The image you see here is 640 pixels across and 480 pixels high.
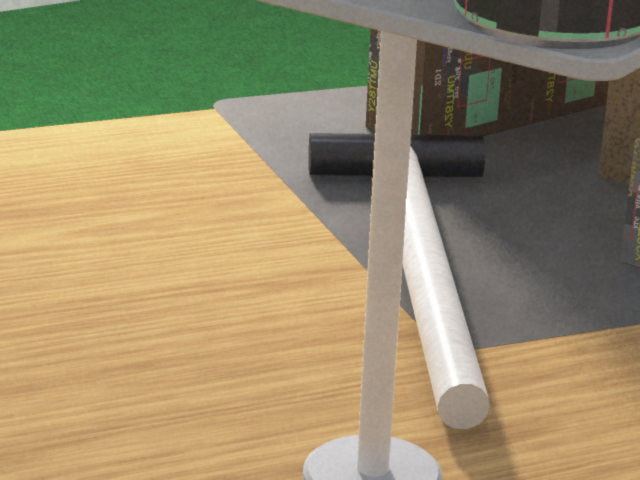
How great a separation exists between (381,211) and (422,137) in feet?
1.290

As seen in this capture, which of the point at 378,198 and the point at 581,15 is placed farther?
the point at 378,198

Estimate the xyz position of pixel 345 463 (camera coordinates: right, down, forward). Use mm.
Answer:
(11, 100, 800)

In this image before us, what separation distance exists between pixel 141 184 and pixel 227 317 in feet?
0.621

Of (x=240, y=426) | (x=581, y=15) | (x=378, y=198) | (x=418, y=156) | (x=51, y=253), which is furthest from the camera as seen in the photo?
(x=418, y=156)

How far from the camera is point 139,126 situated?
3.936 ft

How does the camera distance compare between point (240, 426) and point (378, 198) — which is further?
point (240, 426)

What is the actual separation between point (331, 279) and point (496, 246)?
0.110 m

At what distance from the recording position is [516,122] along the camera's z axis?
1.222 m

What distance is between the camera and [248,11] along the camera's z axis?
12.804 ft

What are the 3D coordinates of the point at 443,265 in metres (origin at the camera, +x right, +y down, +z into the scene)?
(0.067, 0.014, 0.959)

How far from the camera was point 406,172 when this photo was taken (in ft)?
2.411

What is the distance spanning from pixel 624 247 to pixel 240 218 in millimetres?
227

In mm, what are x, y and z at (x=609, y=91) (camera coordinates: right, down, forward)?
(183, -94, 1124)

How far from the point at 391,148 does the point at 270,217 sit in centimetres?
34.8

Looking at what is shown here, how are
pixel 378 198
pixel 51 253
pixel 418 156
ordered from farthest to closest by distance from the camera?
pixel 418 156 > pixel 51 253 > pixel 378 198

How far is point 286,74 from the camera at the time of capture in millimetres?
3527

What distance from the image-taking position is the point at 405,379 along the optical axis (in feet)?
2.921

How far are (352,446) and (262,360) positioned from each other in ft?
0.344

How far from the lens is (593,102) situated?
49.81 inches

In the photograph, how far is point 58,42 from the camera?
11.988 feet

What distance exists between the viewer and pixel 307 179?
3.690 ft

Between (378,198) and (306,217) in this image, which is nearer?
(378,198)
